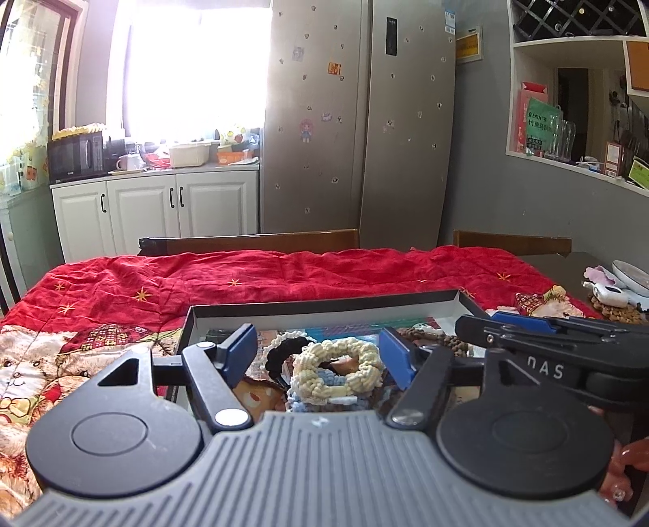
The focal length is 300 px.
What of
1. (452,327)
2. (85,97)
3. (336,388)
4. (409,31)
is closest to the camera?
(336,388)

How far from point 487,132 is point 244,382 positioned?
1.451m

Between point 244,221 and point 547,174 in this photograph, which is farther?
point 244,221

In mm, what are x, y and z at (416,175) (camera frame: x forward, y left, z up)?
(1375, -460, 397)

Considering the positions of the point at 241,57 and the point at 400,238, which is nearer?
the point at 400,238

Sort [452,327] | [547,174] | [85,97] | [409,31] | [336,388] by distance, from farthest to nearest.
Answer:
[85,97], [409,31], [547,174], [452,327], [336,388]

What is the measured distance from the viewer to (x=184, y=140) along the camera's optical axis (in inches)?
66.36

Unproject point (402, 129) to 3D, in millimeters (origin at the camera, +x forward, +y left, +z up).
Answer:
(1272, -376, 592)

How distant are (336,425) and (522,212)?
130.3cm

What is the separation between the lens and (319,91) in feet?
3.725

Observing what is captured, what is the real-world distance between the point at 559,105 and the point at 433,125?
64.9 centimetres

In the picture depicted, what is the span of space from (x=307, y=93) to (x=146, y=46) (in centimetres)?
144.6

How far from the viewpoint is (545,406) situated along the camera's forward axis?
52mm

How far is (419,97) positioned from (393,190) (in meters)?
0.477

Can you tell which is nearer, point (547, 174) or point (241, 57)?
point (547, 174)

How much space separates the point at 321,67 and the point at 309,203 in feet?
2.008

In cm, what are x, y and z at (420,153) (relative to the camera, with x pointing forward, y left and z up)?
(133.5, -47.4, 50.2)

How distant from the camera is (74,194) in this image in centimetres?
132.9

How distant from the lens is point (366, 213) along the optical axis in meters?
1.393

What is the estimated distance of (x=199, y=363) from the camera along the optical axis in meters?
0.086

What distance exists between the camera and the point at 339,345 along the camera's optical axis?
0.229m

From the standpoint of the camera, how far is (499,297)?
1.330 feet

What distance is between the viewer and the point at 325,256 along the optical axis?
0.499 meters
